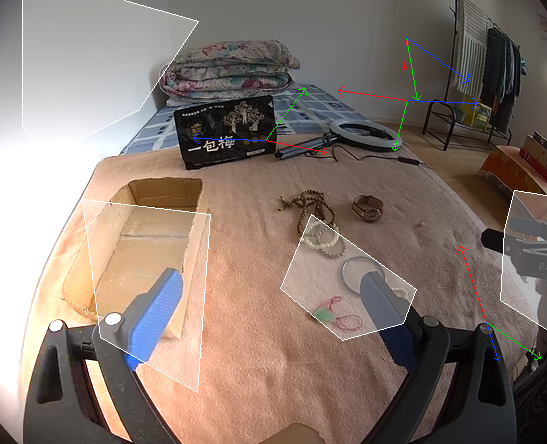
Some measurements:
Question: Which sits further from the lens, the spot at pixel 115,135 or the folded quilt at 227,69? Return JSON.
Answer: {"answer": "folded quilt at 227,69"}

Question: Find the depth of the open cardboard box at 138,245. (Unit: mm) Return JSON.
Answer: {"answer_mm": 332}

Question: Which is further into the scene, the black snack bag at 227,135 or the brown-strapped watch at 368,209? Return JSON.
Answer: {"answer": "black snack bag"}

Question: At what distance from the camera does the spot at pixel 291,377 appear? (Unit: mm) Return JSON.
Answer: {"answer_mm": 211}

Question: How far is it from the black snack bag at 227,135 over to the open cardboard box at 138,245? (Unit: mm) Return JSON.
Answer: {"answer_mm": 318}

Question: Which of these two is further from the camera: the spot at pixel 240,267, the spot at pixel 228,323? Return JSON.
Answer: {"answer": "spot at pixel 240,267"}

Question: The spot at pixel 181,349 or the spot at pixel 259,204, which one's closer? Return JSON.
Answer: {"answer": "spot at pixel 181,349"}

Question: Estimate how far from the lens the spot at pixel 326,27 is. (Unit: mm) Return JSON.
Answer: {"answer_mm": 1182}

